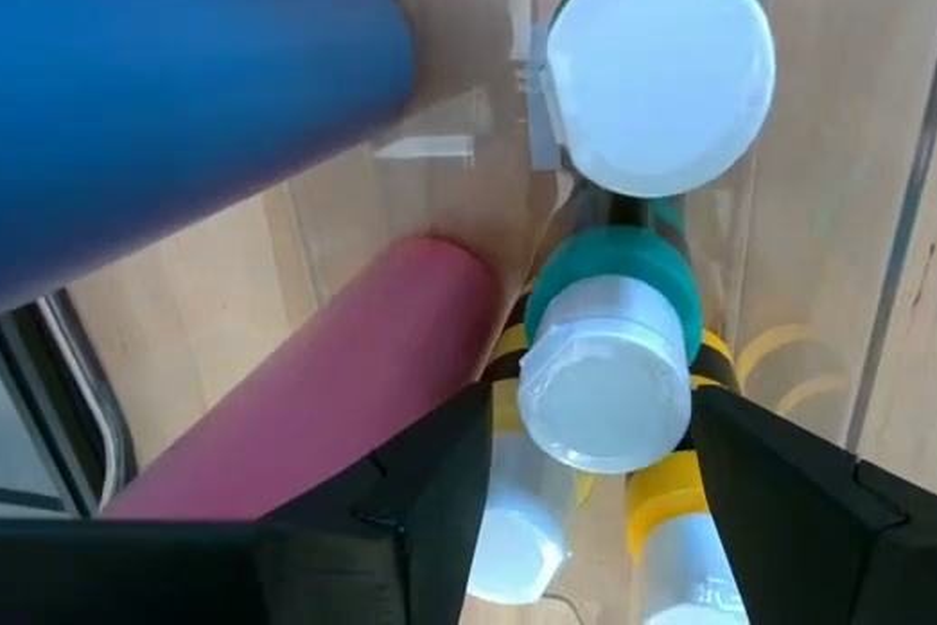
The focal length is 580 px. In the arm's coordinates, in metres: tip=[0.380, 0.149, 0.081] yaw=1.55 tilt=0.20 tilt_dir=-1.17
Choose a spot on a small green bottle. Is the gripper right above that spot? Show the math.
Small green bottle: at (607, 284)
Spot straight below the gripper: (592, 408)
Error right in the picture ≈ 0.002 m
Error up in the picture ≈ 0.028 m
Picture right, in the arm's axes = (cos(yaw), sin(yaw)) = (cos(1.55), sin(1.55)) = (0.021, 1.000)
Picture up, in the arm's axes = (-sin(yaw), cos(yaw)) = (-1.000, 0.021)
Move = error right * picture right + error up * picture up = 0.002 * (0.021, 1.000) + 0.028 * (-1.000, 0.021) = (-0.028, 0.003) m
New position = tip + move = (0.380, 0.149) + (-0.028, 0.003) = (0.352, 0.152) m
Distance to move = sqrt((-0.028)^2 + 0.003^2) = 0.028 m
Lined up (within 0.02 m)? 0.028 >= 0.02, so no
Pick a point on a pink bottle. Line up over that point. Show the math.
Pink bottle: at (318, 430)
Spot straight below the gripper: (592, 408)
Error right in the picture ≈ -0.049 m
Error up in the picture ≈ -0.001 m
Picture right, in the arm's axes = (cos(yaw), sin(yaw)) = (cos(1.55), sin(1.55)) = (0.021, 1.000)
Picture up, in the arm's axes = (-sin(yaw), cos(yaw)) = (-1.000, 0.021)
Move = error right * picture right + error up * picture up = -0.049 * (0.021, 1.000) + (-0.001) * (-1.000, 0.021) = (0.000, -0.049) m
New position = tip + move = (0.380, 0.149) + (0.000, -0.049) = (0.380, 0.100) m
Distance to move = sqrt(0.000^2 + (-0.049)^2) = 0.049 m
Already lined up (within 0.02 m)? 0.049 >= 0.02, so no
